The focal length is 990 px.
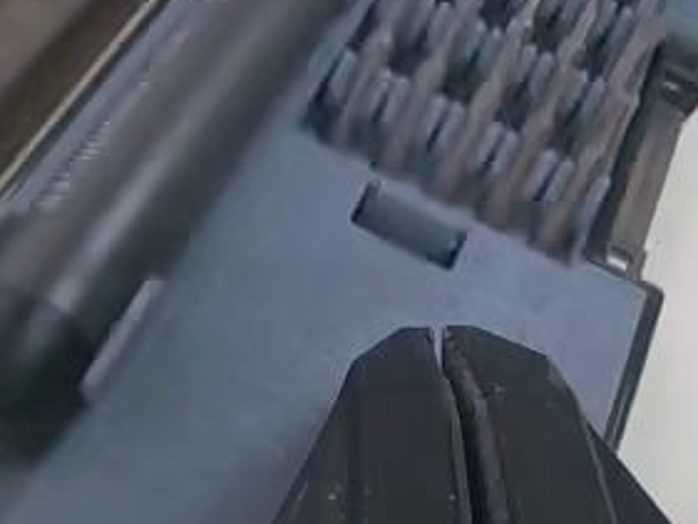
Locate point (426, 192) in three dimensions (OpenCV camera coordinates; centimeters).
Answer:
(1.0, -0.9, 12.7)

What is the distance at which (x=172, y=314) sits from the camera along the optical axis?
0.11 meters

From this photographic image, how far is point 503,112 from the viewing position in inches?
5.36

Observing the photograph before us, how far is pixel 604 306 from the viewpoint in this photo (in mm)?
124

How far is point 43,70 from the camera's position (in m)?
0.14

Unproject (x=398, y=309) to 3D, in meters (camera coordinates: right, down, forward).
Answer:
(0.006, 0.006, 0.117)

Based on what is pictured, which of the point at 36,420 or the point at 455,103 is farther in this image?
the point at 455,103

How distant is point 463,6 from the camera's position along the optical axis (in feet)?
0.47

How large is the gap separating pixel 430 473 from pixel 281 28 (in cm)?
7.9

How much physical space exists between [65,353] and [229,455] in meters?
0.02

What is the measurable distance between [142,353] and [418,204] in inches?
1.59

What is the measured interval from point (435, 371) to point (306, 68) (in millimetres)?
62

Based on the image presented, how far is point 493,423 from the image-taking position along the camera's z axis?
0.07m

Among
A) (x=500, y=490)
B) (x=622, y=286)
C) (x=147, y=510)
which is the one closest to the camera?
(x=500, y=490)

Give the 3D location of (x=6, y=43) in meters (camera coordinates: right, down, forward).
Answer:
(-0.048, -0.031, 0.139)

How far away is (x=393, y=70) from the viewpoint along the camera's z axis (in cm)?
13.5

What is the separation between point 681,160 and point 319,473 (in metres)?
0.12

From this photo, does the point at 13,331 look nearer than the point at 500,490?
No

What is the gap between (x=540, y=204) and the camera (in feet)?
0.42

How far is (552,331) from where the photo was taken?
0.392ft

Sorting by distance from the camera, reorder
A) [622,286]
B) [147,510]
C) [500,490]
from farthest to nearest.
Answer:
1. [622,286]
2. [147,510]
3. [500,490]

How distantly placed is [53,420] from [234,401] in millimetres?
19
